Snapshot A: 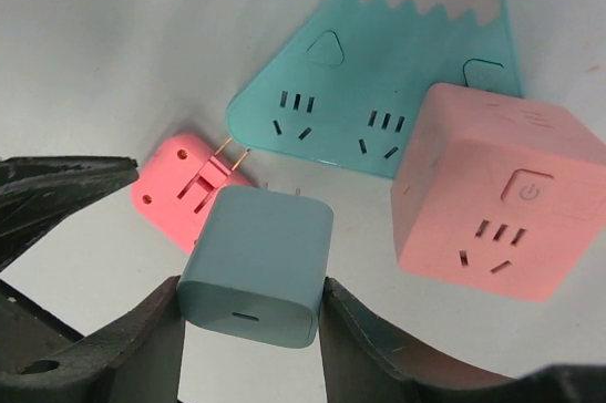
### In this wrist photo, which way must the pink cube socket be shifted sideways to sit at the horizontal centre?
Left

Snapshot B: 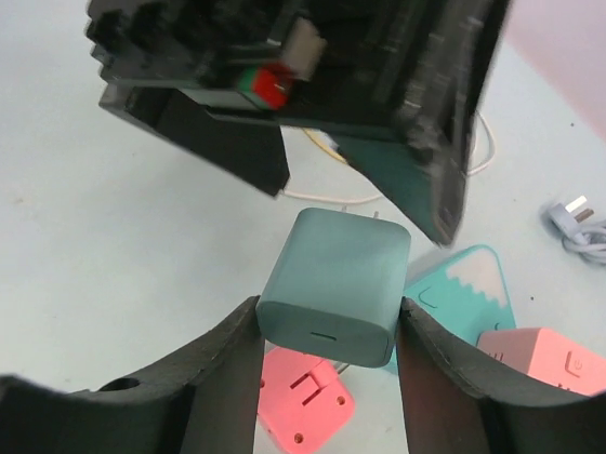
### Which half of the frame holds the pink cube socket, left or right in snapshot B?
Right

